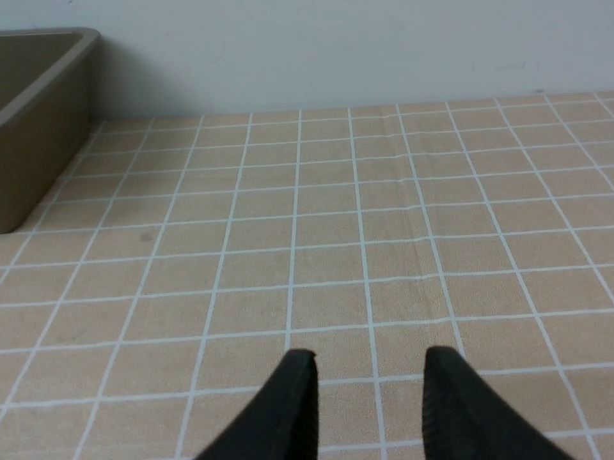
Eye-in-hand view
How far back from the lens is the spot at (156, 110)? Reply in plain English.

The picture puts the spot at (156, 110) at a depth of 59.6 cm.

What is the depth value of the spot at (169, 236)? Reply in plain English.

The spot at (169, 236) is at a depth of 42.6 cm.

How far do you reckon the spot at (51, 351) is from the spot at (169, 236)? Reply in plain English.

The spot at (169, 236) lies at a distance from the spot at (51, 351) of about 11.5 cm.

